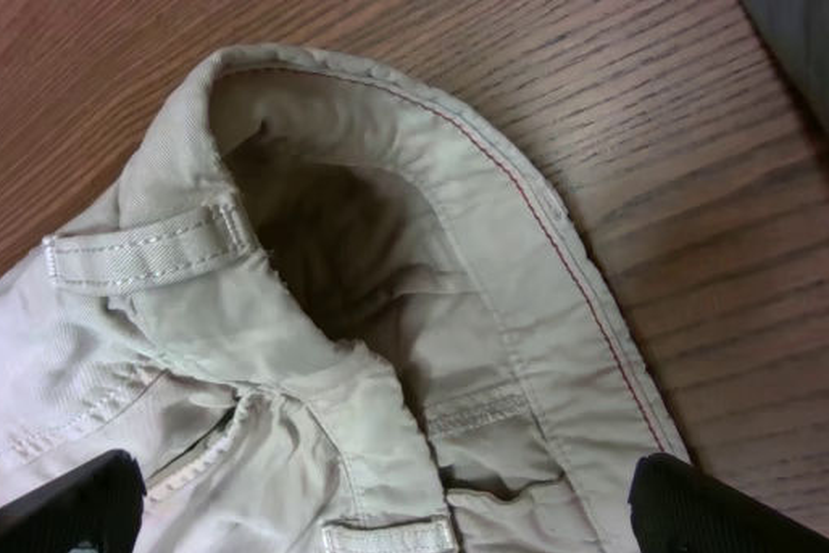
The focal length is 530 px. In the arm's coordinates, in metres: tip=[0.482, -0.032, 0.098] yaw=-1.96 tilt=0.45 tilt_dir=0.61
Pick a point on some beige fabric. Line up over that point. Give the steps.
Beige fabric: at (434, 370)
Spot straight below the gripper: (483, 349)
Offset right in the image ≈ -0.015 m
Offset up in the image ≈ -0.008 m
Image right, in the arm's axes = (cos(yaw), sin(yaw)) = (cos(-1.96), sin(-1.96)) = (-0.379, -0.925)
Image up, in the arm's axes = (-sin(yaw), cos(yaw)) = (0.925, -0.379)
Move = offset right × image right + offset up × image up = -0.015 × (-0.379, -0.925) + (-0.008) × (0.925, -0.379) = (-0.002, 0.017) m
Target = tip + move = (0.482, -0.032) + (-0.002, 0.017) = (0.480, -0.015) m
Length of the move = √((-0.002)² + 0.017²) = 0.017 m
Already lined up (within 0.02 m)? 0.017 < 0.02, so yes
